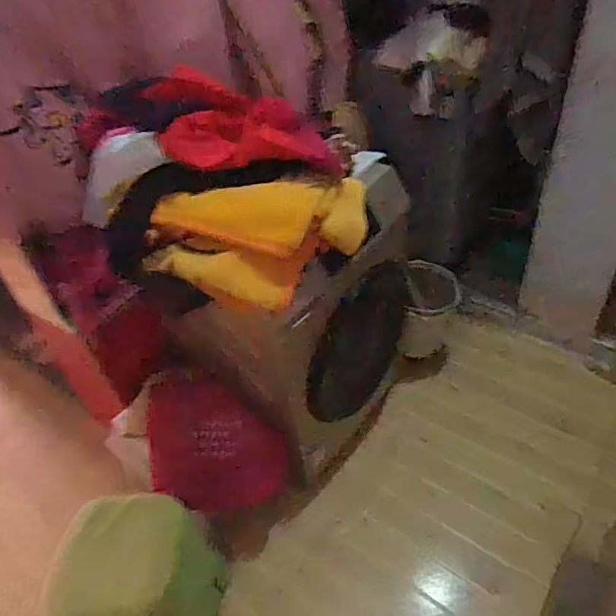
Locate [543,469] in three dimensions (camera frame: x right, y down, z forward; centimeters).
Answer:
(71.1, 48.8, 155.2)

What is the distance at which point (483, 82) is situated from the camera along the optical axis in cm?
149.5

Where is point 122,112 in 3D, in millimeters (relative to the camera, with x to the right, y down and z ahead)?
(-474, -499, 1315)

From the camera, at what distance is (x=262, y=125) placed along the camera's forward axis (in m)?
1.120

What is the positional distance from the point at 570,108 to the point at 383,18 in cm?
59.3

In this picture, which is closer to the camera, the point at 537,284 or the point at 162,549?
the point at 162,549

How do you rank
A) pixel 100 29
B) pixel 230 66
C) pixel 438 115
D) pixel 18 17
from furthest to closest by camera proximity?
pixel 438 115 > pixel 230 66 > pixel 100 29 > pixel 18 17

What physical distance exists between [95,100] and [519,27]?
111.6 cm

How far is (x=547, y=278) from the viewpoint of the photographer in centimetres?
164.4

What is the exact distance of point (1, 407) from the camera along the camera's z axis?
5.544 feet

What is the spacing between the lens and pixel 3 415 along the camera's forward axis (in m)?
1.674

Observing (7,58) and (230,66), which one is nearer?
(7,58)

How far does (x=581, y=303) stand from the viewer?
5.258ft

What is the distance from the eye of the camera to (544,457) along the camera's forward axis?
157.4 centimetres

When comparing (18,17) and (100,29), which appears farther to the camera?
(100,29)

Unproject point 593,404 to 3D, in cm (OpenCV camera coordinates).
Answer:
(88.8, 29.9, 159.7)

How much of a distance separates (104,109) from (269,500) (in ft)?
3.739

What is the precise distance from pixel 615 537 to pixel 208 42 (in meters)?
1.564

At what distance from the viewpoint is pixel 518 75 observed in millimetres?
1427

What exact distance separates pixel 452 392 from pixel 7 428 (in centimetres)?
143.2

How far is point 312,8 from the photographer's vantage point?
1.556m

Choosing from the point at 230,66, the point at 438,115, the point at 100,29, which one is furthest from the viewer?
the point at 438,115

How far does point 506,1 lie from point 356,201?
0.747m
